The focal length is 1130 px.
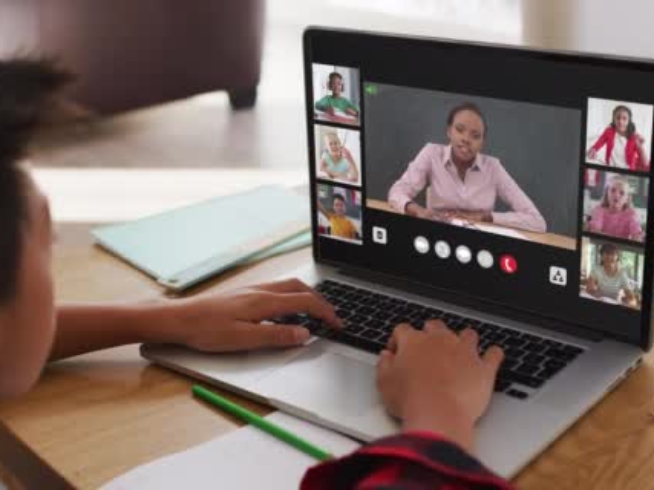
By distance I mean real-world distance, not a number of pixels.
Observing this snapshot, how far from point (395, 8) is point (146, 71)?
1.35 metres

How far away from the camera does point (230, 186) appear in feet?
9.64

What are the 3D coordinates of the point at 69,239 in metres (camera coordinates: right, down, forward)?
(-0.60, -0.01, 2.61)

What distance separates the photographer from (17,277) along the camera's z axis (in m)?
0.68

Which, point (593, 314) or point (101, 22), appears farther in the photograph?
point (101, 22)

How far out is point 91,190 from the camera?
2.94 metres

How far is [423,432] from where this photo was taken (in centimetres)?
75

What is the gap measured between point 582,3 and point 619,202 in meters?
1.18

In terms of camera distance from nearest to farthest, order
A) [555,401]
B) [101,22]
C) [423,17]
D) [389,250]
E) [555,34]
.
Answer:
[555,401], [389,250], [555,34], [101,22], [423,17]

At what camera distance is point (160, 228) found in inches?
49.4

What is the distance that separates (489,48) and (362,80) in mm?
136

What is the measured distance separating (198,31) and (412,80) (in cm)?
244

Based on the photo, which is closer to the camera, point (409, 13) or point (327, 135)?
point (327, 135)

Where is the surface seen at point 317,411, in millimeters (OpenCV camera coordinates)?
(-7, 127, 861)

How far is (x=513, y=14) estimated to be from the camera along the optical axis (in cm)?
409

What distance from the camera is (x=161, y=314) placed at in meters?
0.99

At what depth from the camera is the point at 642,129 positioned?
2.90ft

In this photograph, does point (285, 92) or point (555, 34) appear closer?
point (555, 34)

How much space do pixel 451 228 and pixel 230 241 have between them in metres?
0.28

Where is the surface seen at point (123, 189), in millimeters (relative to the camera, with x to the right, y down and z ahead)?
(-535, -147, 2937)

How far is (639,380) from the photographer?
0.91m

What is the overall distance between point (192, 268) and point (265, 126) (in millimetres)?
2298

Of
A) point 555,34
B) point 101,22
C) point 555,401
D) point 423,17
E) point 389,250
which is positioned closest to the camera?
point 555,401
